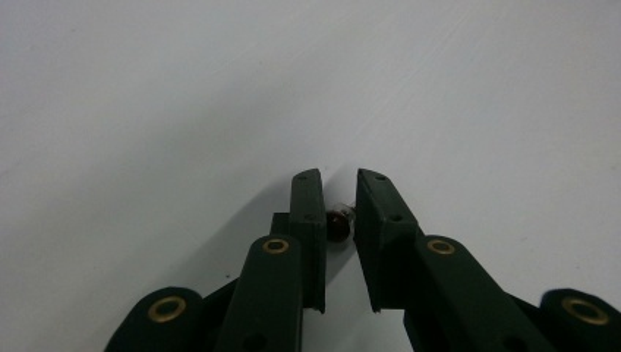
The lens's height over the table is 11.7cm.
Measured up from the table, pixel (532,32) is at 0.0cm.
